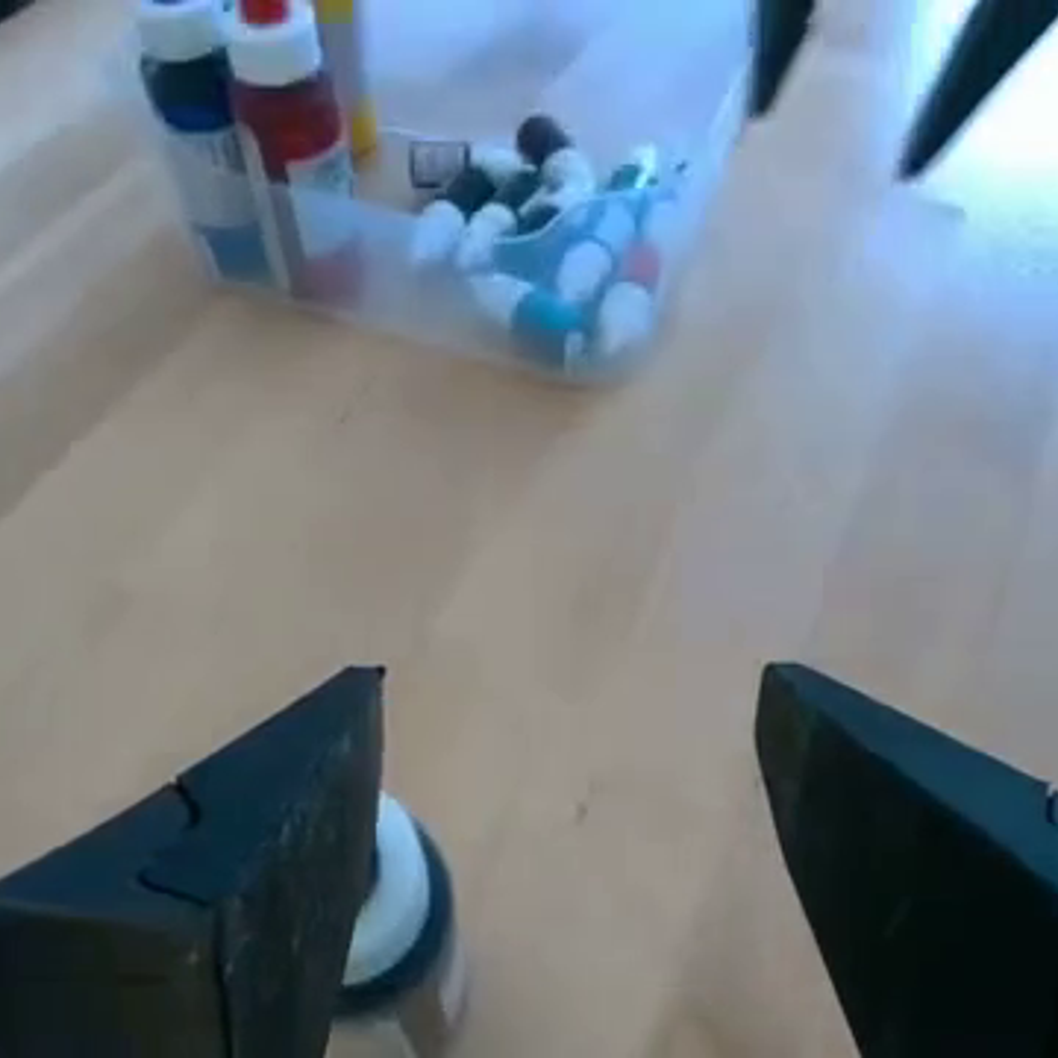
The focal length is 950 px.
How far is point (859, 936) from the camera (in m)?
0.080
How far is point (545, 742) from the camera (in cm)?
26.1
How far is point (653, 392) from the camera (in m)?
0.344
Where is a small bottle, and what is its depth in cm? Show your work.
Position in the image: (292, 142)
Opposite edges: (249, 160), (344, 141)
Size in the image = √((344 − 249)² + (160 − 141)²) = 97 px
Physical size ≈ 3.2 cm
Depth = focal length × physical size ÷ size in the image = 950 × 3.2 ÷ 97 = 31.3 cm
